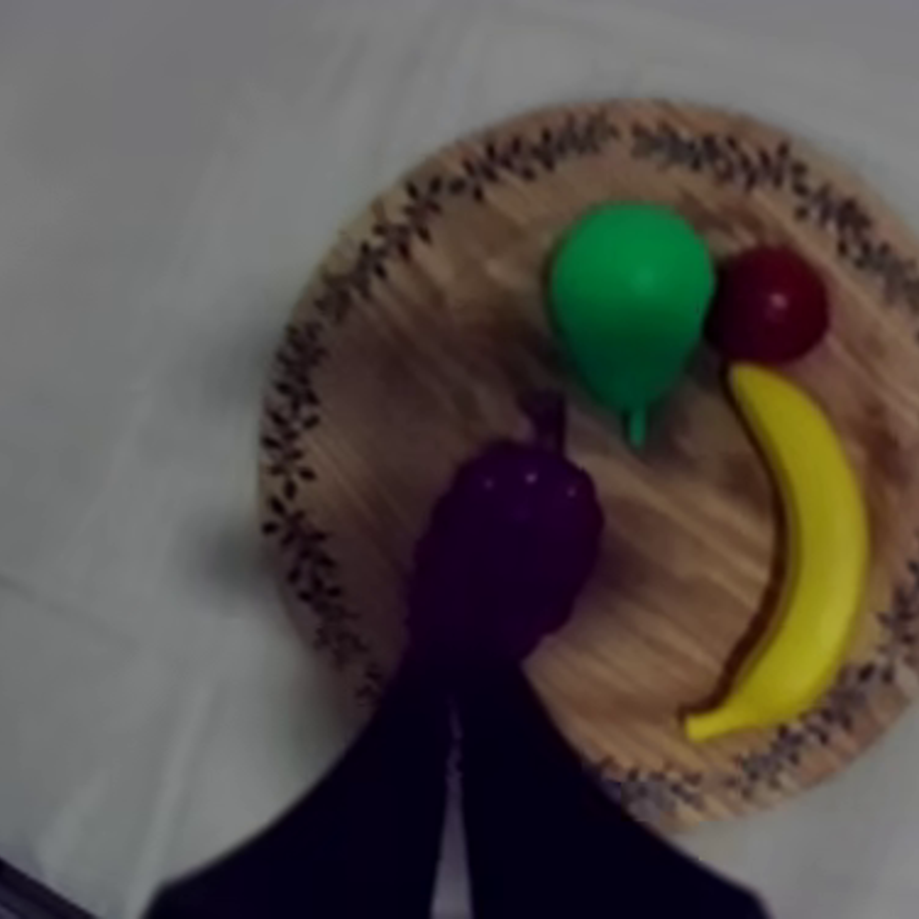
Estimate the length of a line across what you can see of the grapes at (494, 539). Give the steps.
Physical size ≈ 6.3 cm
Opposite edges: (432, 509), (585, 585)
Size in pixels = sqrt((585 - 432)^2 + (585 - 509)^2) = 171 px
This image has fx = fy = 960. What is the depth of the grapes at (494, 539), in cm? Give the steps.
Depth = focal length * physical size / size in pixels = 960 * 6.3 / 171 = 35.4 cm
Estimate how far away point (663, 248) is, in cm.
33.0
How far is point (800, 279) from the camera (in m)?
0.334
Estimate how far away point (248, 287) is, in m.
0.410
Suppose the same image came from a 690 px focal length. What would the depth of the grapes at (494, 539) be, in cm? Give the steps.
Depth = focal length * physical size / size in pixels = 690 * 6.3 / 171 = 25.4 cm
